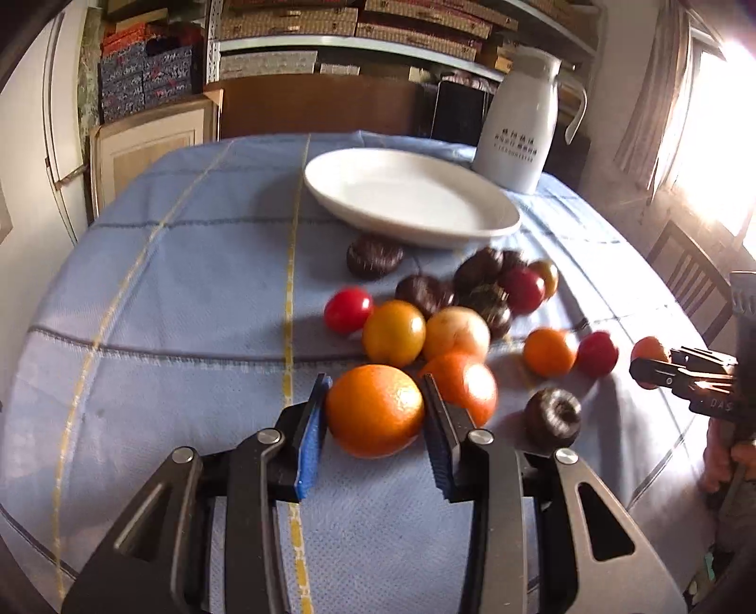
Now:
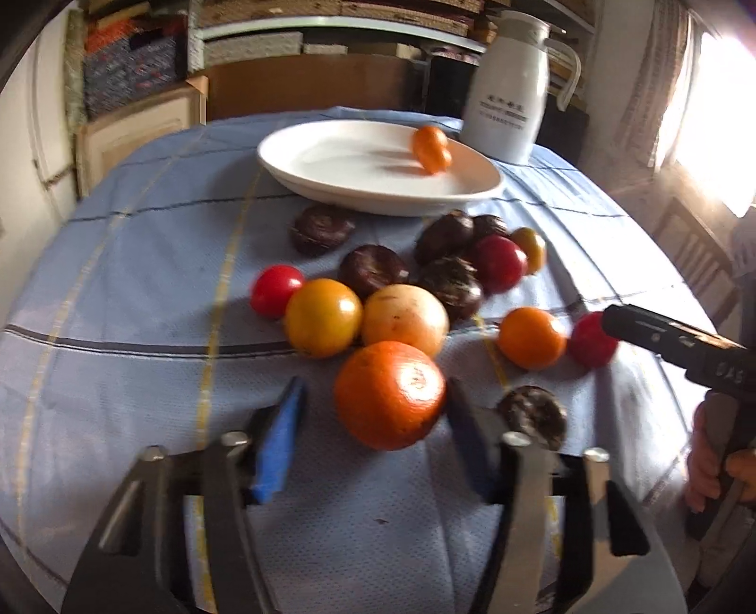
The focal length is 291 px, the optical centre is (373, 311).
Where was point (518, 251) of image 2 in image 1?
[538, 281]
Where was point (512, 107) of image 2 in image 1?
[524, 141]
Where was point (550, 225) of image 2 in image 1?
[558, 254]
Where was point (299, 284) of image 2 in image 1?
[370, 305]
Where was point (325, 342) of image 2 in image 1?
[403, 355]
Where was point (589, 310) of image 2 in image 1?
[593, 329]
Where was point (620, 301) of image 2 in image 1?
[618, 321]
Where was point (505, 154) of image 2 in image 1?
[516, 184]
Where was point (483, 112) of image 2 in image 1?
[497, 145]
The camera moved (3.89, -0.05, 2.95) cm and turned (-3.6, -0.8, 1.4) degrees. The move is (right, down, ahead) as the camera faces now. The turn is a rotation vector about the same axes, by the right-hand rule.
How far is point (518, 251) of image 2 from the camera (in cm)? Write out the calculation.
Same point in image 1: (538, 281)
Lens distortion: too large to triangulate
Depth ~ 16.9 cm
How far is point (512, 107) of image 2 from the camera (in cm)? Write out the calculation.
Same point in image 1: (524, 141)
Lens distortion: too large to triangulate
Depth ~ 34.6 cm
